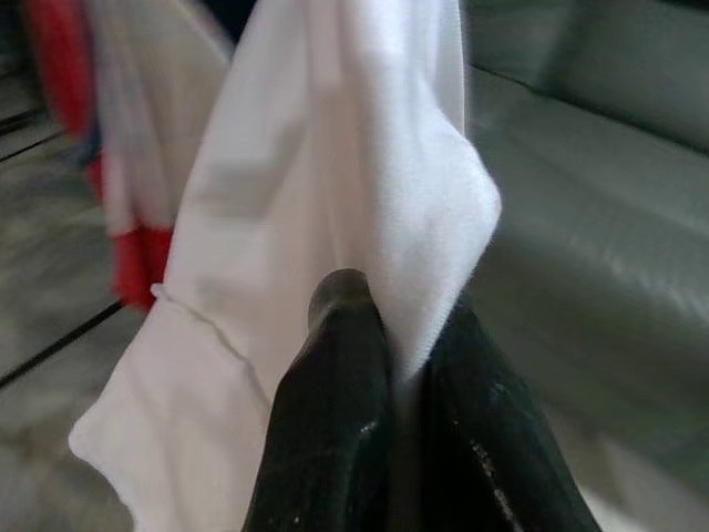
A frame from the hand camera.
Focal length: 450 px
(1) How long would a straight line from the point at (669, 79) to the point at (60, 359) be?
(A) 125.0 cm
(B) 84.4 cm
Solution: A
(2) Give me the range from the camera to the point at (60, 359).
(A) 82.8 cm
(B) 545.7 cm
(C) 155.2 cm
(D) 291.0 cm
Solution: A
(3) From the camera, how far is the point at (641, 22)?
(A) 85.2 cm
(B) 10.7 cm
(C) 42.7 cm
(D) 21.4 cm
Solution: A
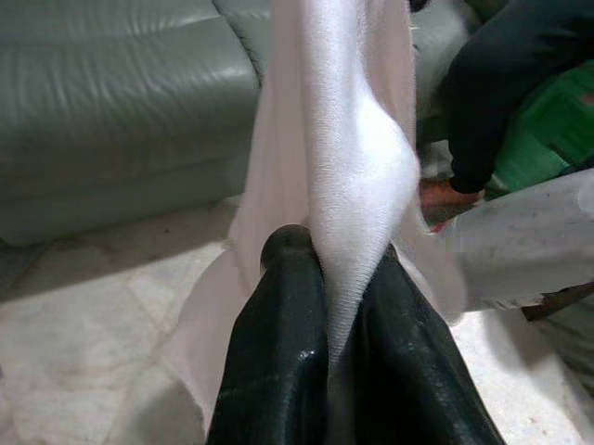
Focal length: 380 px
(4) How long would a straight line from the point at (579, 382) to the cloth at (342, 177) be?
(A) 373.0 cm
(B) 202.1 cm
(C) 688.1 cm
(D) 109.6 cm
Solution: D
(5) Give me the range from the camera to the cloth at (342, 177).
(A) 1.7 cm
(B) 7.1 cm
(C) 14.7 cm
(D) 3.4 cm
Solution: B
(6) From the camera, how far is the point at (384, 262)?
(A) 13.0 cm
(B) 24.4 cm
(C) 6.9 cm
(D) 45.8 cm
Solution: C
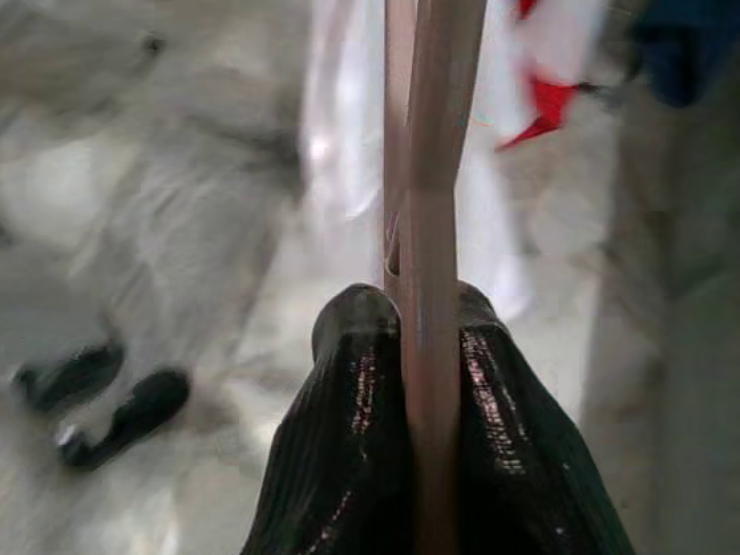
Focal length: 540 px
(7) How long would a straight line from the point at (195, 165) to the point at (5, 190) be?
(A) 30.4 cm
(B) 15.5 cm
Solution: A
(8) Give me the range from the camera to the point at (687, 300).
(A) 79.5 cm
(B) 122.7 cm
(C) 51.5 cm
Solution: A
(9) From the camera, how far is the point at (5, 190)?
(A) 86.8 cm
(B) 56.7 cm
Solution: A
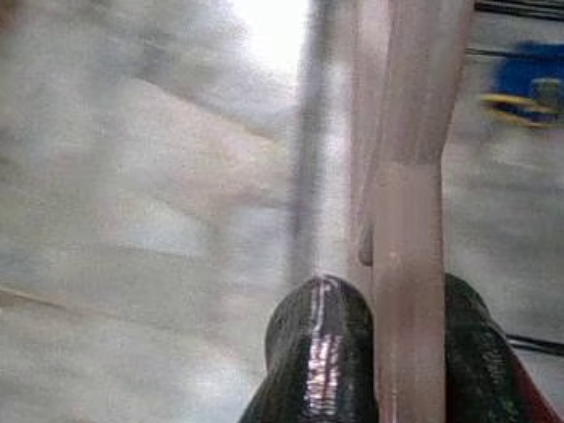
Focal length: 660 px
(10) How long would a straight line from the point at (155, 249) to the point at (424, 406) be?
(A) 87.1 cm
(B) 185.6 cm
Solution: A
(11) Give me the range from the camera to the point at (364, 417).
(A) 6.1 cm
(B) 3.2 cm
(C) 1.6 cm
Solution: A
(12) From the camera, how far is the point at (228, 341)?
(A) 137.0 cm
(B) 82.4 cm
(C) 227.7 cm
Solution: B
